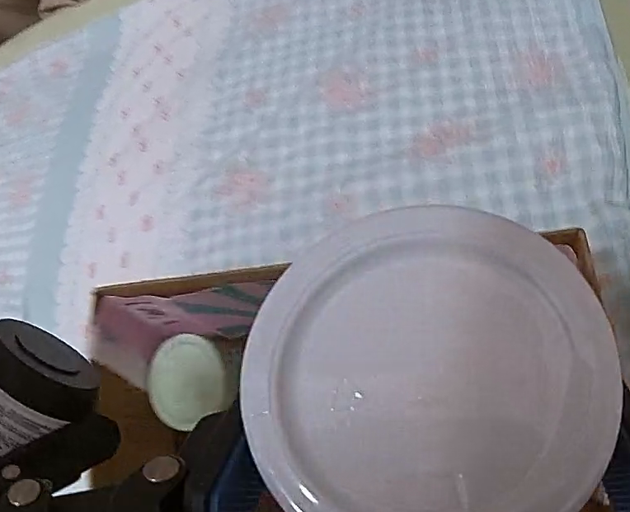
the camera and the box located at (119, 293) less than 20 cm apart?
No.

Depth of the spot at pixel (554, 269) from the viewer? (in cm) Round it.
8 cm.

Tell me if the spot at pixel (11, 123) is beyond 27 cm from the camera.
Yes.

For this image, determine the depth of the spot at pixel (204, 493). (in cm) Round it.
8 cm.

From where this photo was taken, how far away is the spot at pixel (435, 72)? (in cm) Round it.
40 cm.

Need depth of the spot at pixel (420, 253) from the camera. (in cm) Round it.
9 cm.

